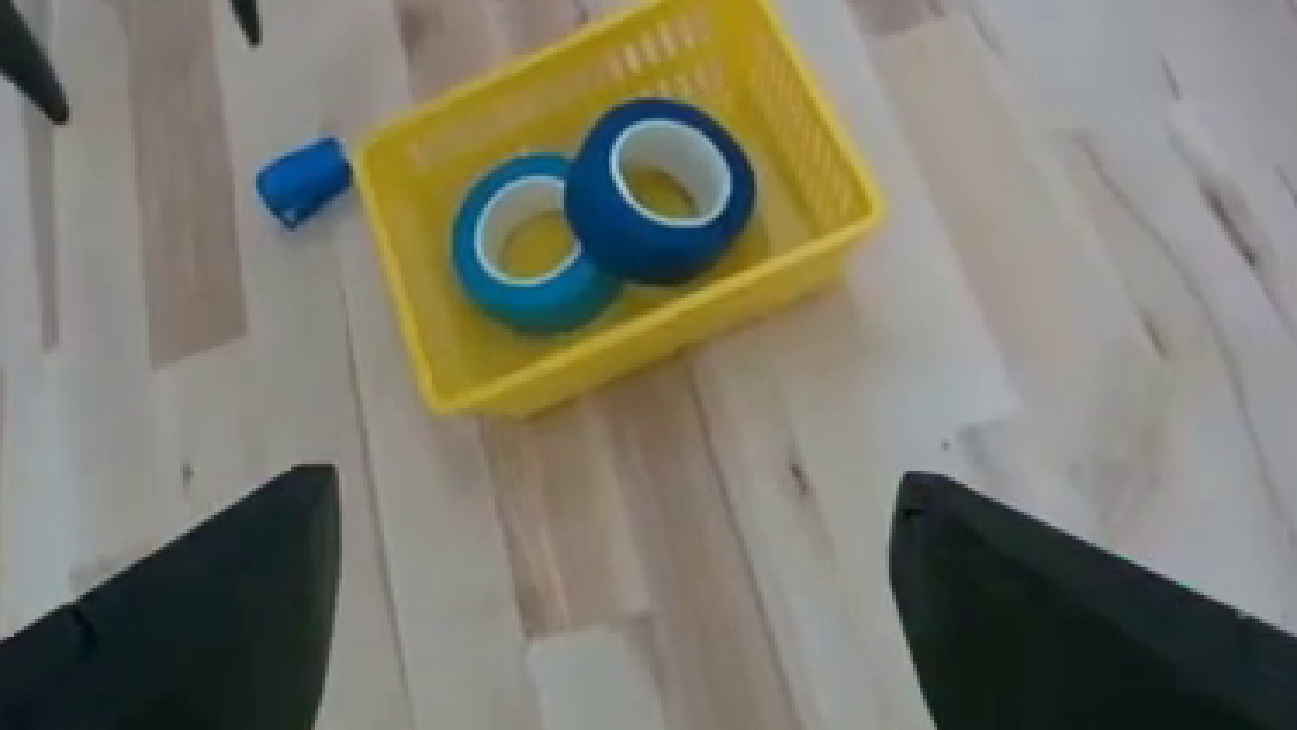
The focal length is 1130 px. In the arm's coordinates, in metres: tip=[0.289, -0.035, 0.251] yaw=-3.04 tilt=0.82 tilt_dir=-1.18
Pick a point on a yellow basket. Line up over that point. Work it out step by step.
Yellow basket: at (700, 46)
Where the gripper would land: (804, 724)
Offset right in the picture ≈ -0.012 m
Offset up in the picture ≈ 0.225 m
Picture right, in the arm's axes = (cos(yaw), sin(yaw)) = (cos(-3.04), sin(-3.04)) = (-0.995, -0.101)
Picture up, in the arm's axes = (-sin(yaw), cos(yaw)) = (0.101, -0.995)
Move = offset right · picture right + offset up · picture up = -0.012 · (-0.995, -0.101) + 0.225 · (0.101, -0.995) = (0.035, -0.223) m
New position = tip + move = (0.289, -0.035) + (0.035, -0.223) = (0.324, -0.258) m
Length of the move = √(0.035² + (-0.223)²) = 0.226 m
Already lined up (within 0.02 m)? 0.226 ≥ 0.02, so no
